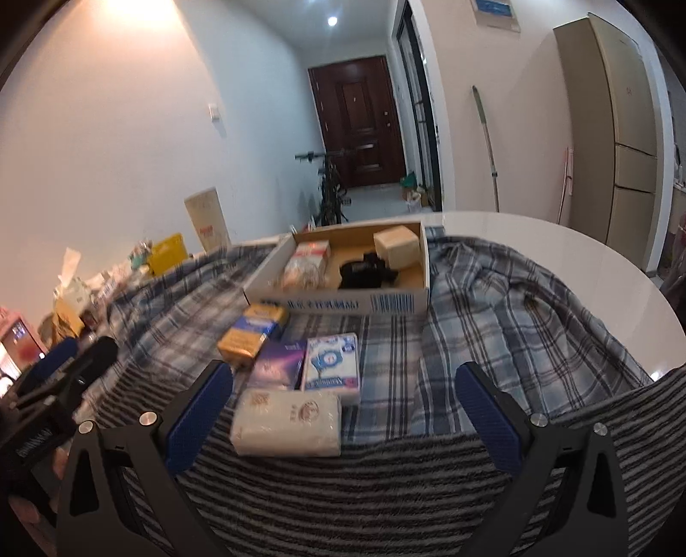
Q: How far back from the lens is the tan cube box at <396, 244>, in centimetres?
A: 35.7 centimetres
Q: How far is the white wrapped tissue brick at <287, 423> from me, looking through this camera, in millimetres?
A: 160 millimetres
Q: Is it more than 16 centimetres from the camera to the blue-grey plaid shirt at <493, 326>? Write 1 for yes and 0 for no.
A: 1
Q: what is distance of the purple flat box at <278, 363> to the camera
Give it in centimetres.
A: 24.5 centimetres
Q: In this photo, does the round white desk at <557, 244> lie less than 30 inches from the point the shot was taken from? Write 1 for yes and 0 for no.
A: 1
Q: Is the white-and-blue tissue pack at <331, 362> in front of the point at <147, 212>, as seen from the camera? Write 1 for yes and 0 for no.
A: 1
